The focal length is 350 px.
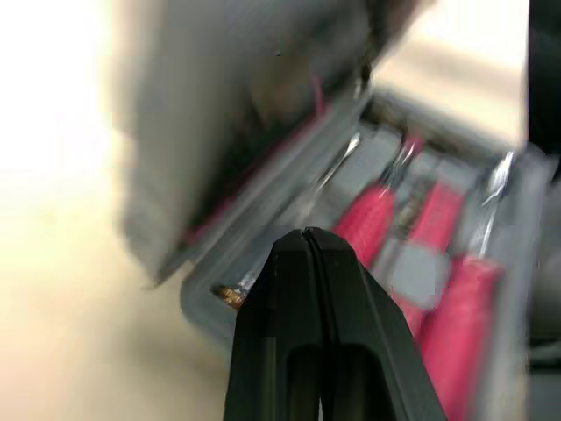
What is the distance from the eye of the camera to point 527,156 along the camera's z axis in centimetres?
22.4

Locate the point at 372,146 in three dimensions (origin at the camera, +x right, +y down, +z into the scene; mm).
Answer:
(57, -43, 213)

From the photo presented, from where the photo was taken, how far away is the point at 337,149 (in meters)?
0.205

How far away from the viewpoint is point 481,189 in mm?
211

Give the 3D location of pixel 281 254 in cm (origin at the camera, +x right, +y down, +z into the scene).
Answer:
(0.0, 0.9, 7.6)

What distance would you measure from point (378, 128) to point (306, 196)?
82mm

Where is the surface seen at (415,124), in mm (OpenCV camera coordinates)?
(92, -62, 233)

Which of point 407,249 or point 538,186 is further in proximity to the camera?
point 538,186

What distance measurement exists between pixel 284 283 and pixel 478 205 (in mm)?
178

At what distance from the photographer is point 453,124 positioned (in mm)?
238

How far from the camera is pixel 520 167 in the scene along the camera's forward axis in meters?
0.217

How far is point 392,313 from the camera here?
64mm

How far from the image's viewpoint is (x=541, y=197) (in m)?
0.207

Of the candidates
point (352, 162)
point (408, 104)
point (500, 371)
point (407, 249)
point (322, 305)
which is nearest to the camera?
point (322, 305)

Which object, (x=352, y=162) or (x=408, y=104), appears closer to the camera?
(x=352, y=162)

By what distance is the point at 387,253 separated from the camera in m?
0.170

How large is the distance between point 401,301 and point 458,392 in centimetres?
4.0

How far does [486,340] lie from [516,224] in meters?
0.079

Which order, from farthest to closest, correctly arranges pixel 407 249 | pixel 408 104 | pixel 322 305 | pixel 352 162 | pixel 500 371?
pixel 408 104, pixel 352 162, pixel 407 249, pixel 500 371, pixel 322 305

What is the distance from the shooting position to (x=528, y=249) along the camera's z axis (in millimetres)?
180

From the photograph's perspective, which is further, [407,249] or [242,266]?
[407,249]

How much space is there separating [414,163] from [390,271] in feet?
0.265
